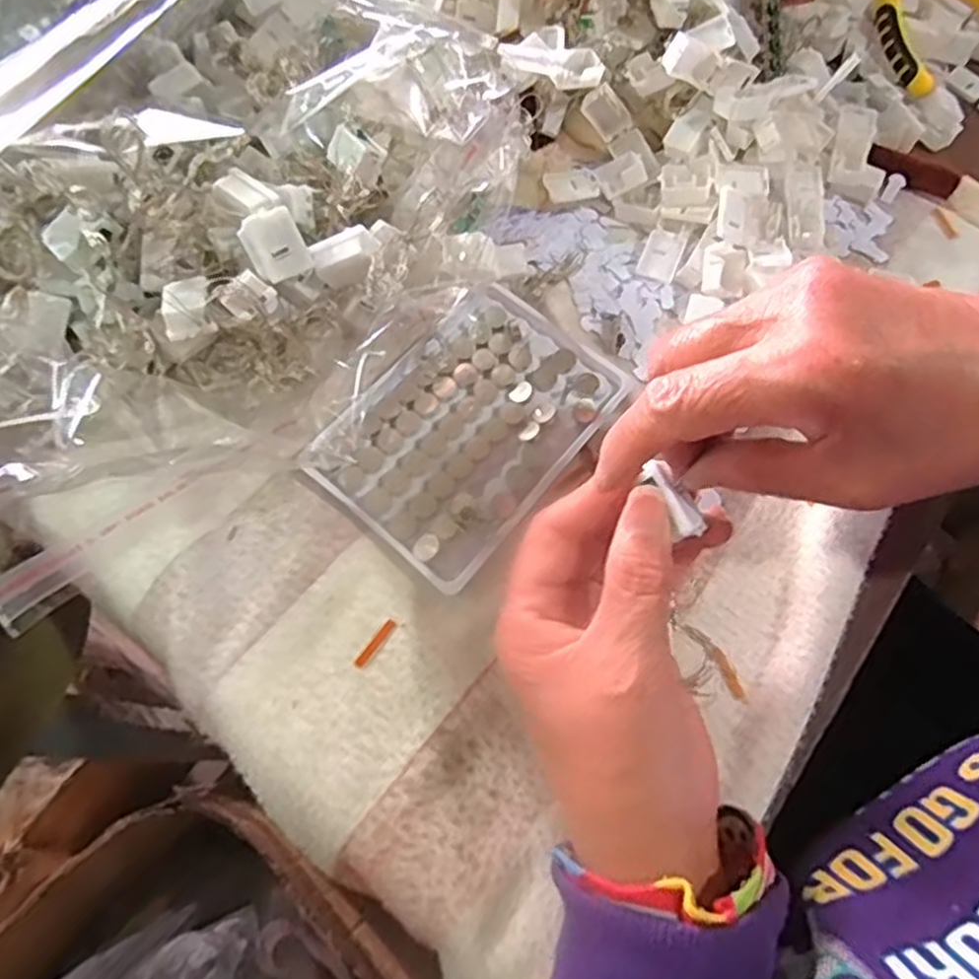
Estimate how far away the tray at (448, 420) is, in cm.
34.0
